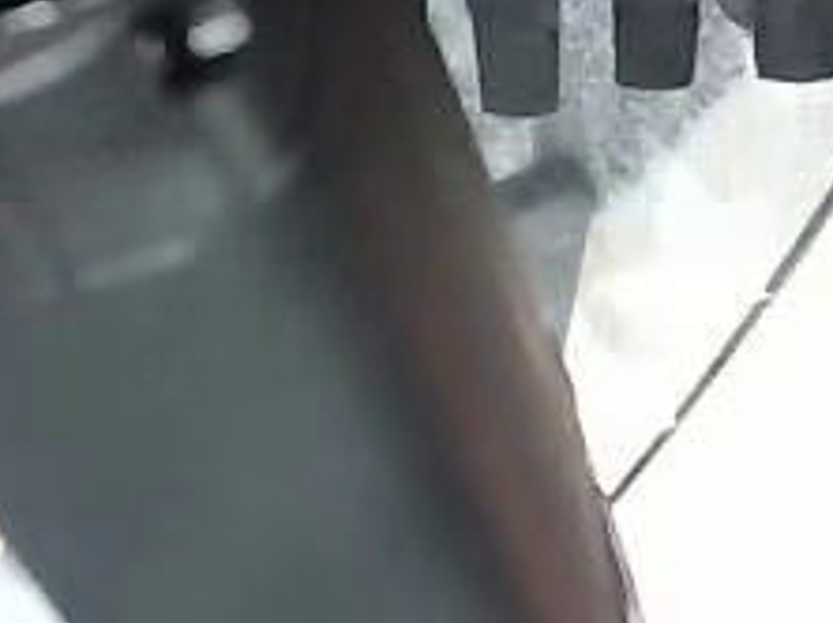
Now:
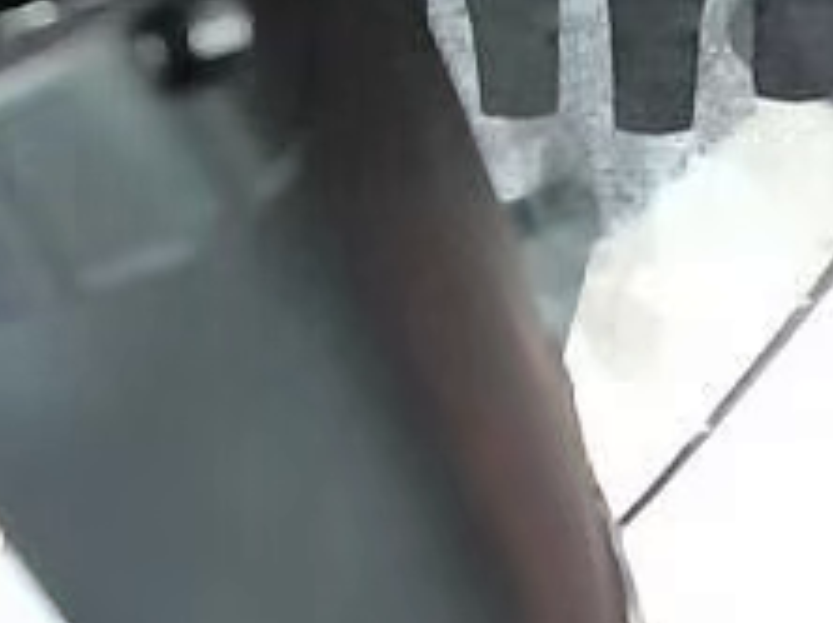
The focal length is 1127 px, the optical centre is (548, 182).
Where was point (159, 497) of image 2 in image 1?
on the gripper
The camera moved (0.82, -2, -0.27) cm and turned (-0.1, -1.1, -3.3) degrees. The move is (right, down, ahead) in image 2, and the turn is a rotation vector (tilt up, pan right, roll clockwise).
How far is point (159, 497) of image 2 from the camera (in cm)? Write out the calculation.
In image 1: it moves with the camera, so can't triangulate
Depth by eye ≈ 5.6 cm
